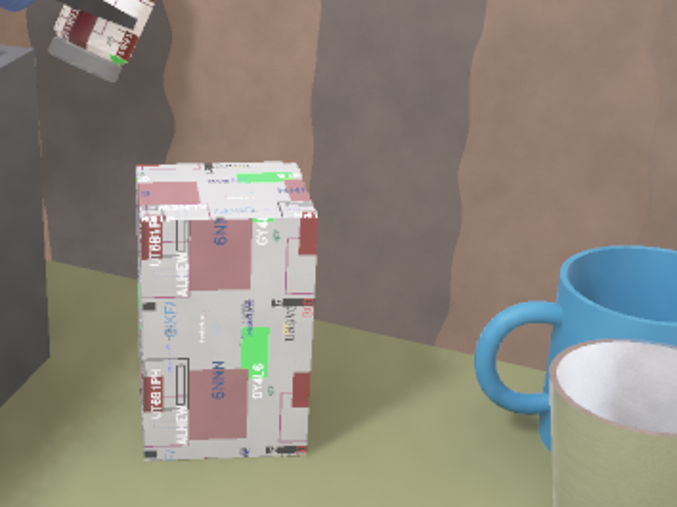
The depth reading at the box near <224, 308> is 56 cm.
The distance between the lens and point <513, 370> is 69 cm.
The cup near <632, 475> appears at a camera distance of 50 cm.
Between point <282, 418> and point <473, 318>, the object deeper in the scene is point <473, 318>.
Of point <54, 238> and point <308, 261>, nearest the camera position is point <308, 261>.
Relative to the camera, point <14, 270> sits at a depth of 61 cm.
